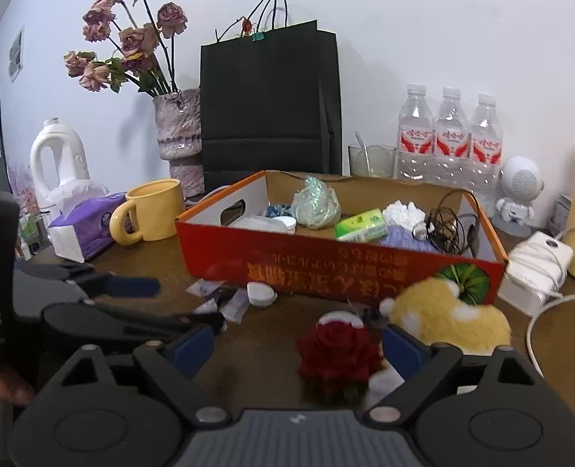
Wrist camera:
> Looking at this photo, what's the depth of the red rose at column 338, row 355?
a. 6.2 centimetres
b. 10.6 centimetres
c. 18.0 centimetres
c. 18.0 centimetres
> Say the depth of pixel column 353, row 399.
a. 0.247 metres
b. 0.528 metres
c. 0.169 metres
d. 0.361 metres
c. 0.169 metres
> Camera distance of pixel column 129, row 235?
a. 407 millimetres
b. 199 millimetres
a. 407 millimetres
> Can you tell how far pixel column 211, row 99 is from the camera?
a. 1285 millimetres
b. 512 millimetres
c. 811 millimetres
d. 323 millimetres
b. 512 millimetres
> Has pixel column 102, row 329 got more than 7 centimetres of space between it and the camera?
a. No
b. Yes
b. Yes
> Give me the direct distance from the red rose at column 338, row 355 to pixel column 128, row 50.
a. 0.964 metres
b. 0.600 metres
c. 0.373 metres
b. 0.600 metres
